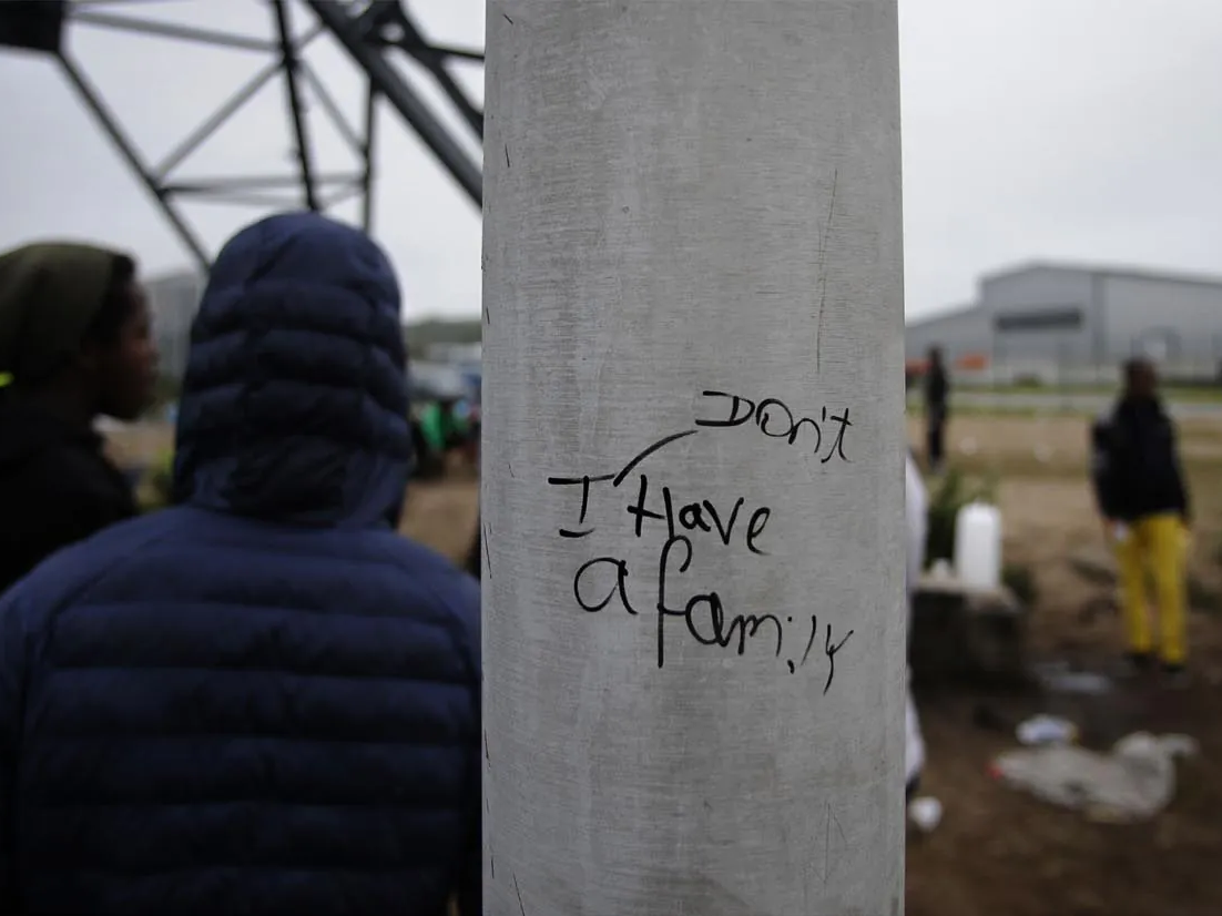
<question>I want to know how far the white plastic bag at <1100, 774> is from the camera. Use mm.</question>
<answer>Its depth is about 4880mm.</answer>
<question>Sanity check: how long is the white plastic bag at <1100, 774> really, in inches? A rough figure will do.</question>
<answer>Roughly 29in at its longest.</answer>
